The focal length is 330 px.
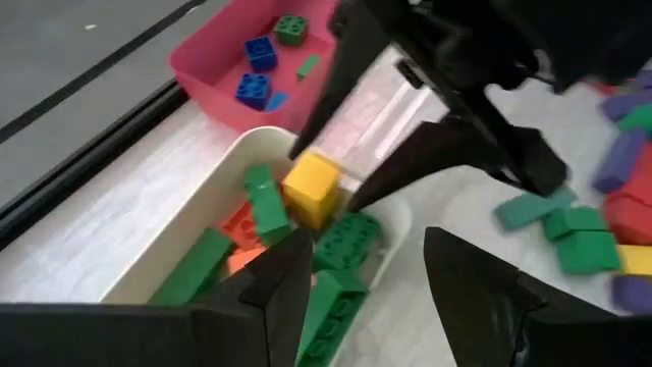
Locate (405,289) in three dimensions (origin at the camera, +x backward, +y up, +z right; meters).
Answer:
(-0.279, -0.087, 0.065)

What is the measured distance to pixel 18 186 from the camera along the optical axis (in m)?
1.248

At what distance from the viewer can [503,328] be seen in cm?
6.2

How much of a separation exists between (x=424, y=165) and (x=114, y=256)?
27.6cm

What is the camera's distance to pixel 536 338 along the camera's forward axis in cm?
5.3

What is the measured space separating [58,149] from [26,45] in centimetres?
69.9

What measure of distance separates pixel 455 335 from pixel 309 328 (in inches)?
5.32

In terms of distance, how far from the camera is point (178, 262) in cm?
24.3

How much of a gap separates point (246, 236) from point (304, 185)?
76mm

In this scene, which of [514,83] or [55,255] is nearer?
[514,83]

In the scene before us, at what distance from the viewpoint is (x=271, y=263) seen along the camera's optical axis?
0.078 metres

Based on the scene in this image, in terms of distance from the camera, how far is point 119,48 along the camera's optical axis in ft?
5.212

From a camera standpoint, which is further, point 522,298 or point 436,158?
point 436,158

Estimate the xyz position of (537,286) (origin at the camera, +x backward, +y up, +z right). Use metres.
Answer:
(-0.065, -0.020, 0.041)

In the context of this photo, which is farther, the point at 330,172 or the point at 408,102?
the point at 408,102

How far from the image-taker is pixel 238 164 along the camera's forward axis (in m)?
0.256

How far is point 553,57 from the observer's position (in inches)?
4.32

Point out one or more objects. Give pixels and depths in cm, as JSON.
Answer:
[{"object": "white bin", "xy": [163, 256], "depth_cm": 22.5}]
